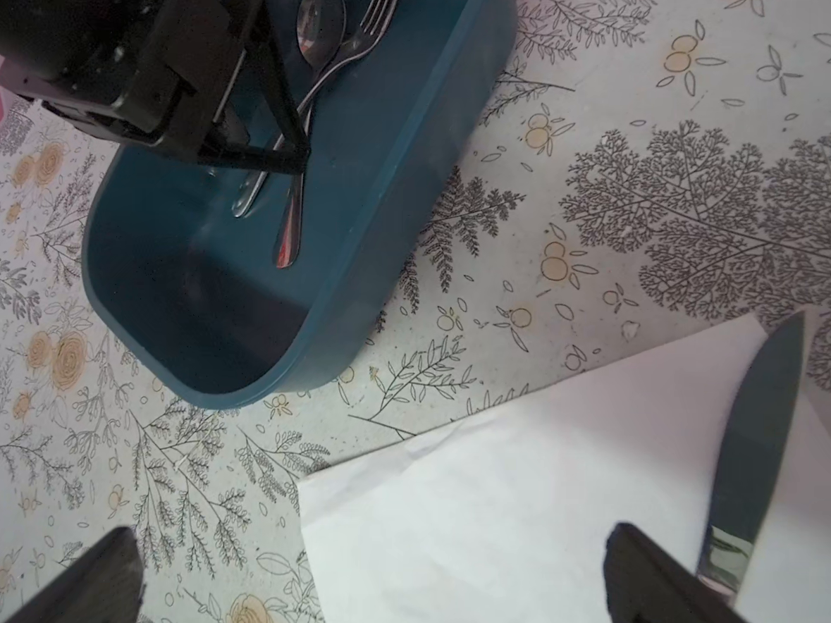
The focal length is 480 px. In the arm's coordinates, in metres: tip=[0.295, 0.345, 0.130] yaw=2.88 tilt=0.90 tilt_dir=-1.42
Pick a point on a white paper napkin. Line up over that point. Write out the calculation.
White paper napkin: pixel (509, 532)
Spot straight below the gripper: (496, 507)
Offset right in the picture ≈ 0.004 m
Offset up in the picture ≈ -0.008 m
Picture right, in the arm's axes = (cos(yaw), sin(yaw)) = (cos(2.88), sin(2.88)) = (-0.966, 0.259)
Picture up, in the arm's axes = (-sin(yaw), cos(yaw)) = (-0.259, -0.966)
Move = offset right * picture right + offset up * picture up = 0.004 * (-0.966, 0.259) + (-0.008) * (-0.259, -0.966) = (-0.002, 0.009) m
Target = tip + move = (0.295, 0.345) + (-0.002, 0.009) = (0.293, 0.354) m
Distance to move = sqrt((-0.002)^2 + 0.009^2) = 0.009 m
Lined up to begin with (within 0.02 m)? 0.009 < 0.02, so yes
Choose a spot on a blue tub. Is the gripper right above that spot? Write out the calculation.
Blue tub: pixel (435, 180)
Spot straight below the gripper: (496, 507)
Offset right in the picture ≈ -0.008 m
Offset up in the picture ≈ 0.126 m
Picture right, in the arm's axes = (cos(yaw), sin(yaw)) = (cos(2.88), sin(2.88)) = (-0.966, 0.259)
Picture up, in the arm's axes = (-sin(yaw), cos(yaw)) = (-0.259, -0.966)
Move = offset right * picture right + offset up * picture up = -0.008 * (-0.966, 0.259) + 0.126 * (-0.259, -0.966) = (-0.025, -0.124) m
Target = tip + move = (0.295, 0.345) + (-0.025, -0.124) = (0.270, 0.221) m
Distance to move = sqrt((-0.025)^2 + (-0.124)^2) = 0.126 m
Lined up (within 0.02 m)? 0.126 >= 0.02, so no
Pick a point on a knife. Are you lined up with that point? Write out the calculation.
Knife: pixel (758, 444)
Spot straight below the gripper: (496, 507)
Offset right in the picture ≈ 0.090 m
Offset up in the picture ≈ 0.021 m
Picture right, in the arm's axes = (cos(yaw), sin(yaw)) = (cos(2.88), sin(2.88)) = (-0.966, 0.259)
Picture up, in the arm's axes = (-sin(yaw), cos(yaw)) = (-0.259, -0.966)
Move = offset right * picture right + offset up * picture up = 0.090 * (-0.966, 0.259) + 0.021 * (-0.259, -0.966) = (-0.092, 0.003) m
Target = tip + move = (0.295, 0.345) + (-0.092, 0.003) = (0.203, 0.348) m
Distance to move = sqrt((-0.092)^2 + 0.003^2) = 0.092 m
Lined up (within 0.02 m)? 0.092 >= 0.02, so no
